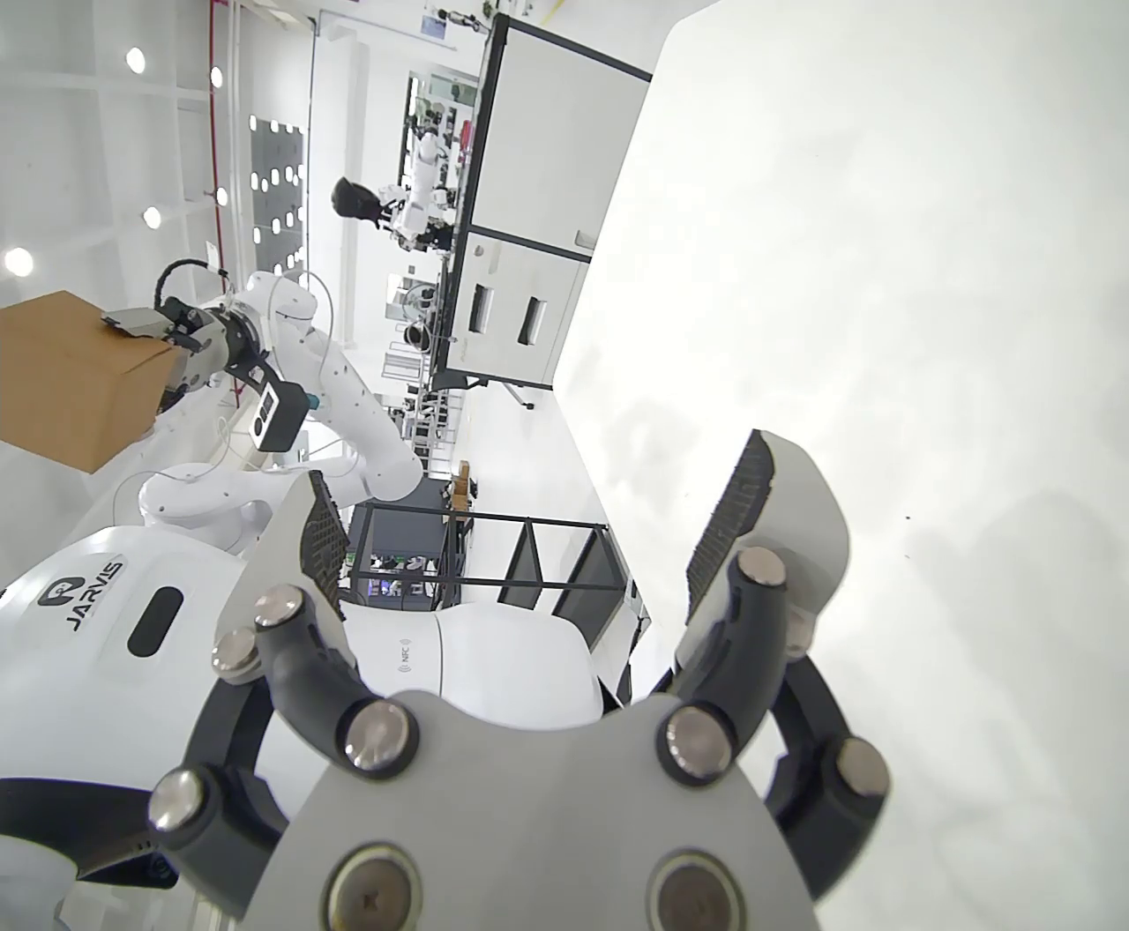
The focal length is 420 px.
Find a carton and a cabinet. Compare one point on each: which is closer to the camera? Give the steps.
Carton: at (78, 389), depth ≈ 24.9 cm
Cabinet: at (520, 290), depth ≈ 99.6 cm
Compare the depths: 24.9 < 99.6
Closer to the camera: carton
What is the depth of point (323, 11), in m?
4.770
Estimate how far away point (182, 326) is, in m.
0.350
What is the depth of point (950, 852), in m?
0.175
